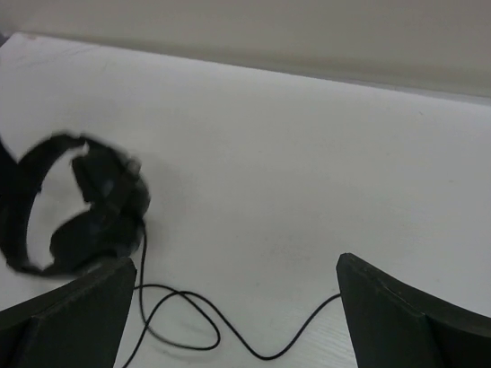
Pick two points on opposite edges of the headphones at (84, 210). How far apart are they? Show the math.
Actual size ~ 16.5 cm
Edges: (0, 193), (143, 222)
Size in pixels = sqrt((143 - 0)**2 + (222 - 193)**2) = 146 px
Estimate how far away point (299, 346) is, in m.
0.38
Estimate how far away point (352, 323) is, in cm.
13.1
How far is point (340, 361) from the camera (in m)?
0.36
